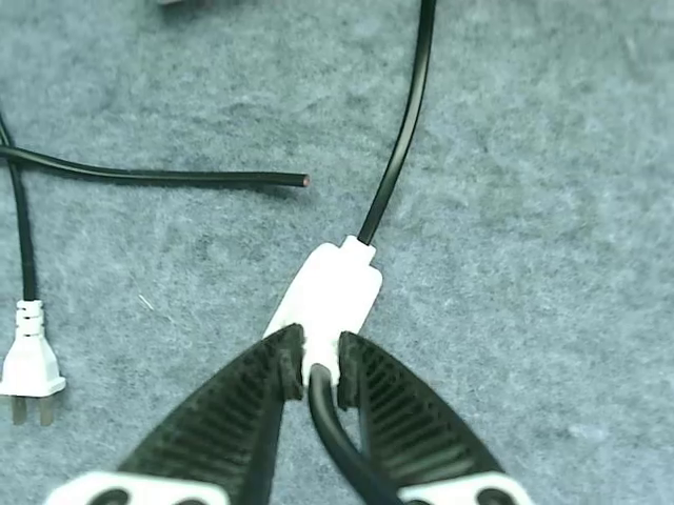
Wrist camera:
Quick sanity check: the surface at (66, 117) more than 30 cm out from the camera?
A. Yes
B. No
B
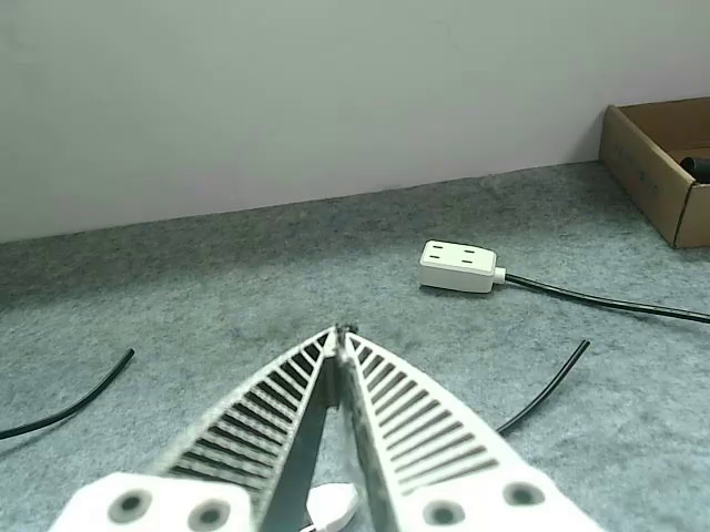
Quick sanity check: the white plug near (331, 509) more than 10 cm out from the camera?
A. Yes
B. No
A
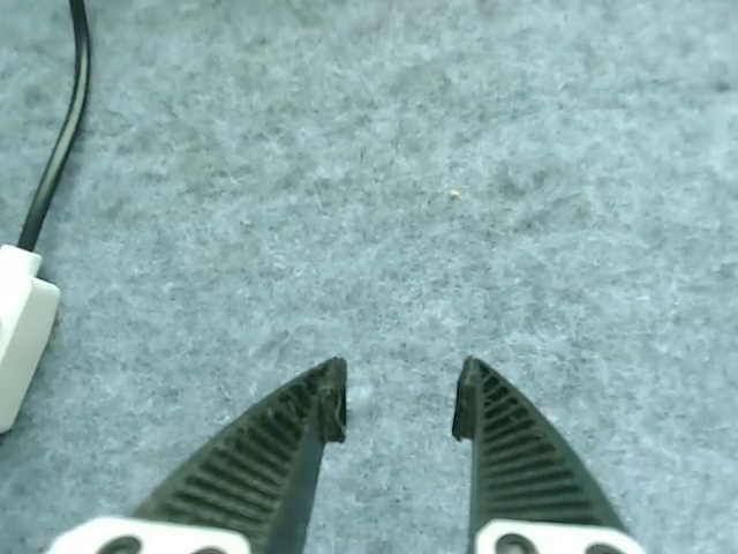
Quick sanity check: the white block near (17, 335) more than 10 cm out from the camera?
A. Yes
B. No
A
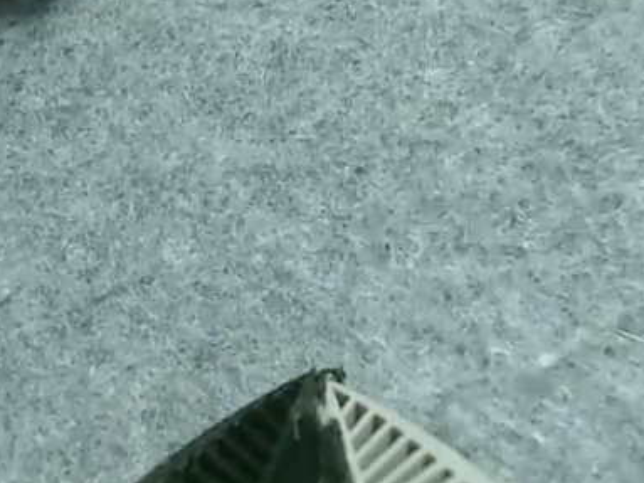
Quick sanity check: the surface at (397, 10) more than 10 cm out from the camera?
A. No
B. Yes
B
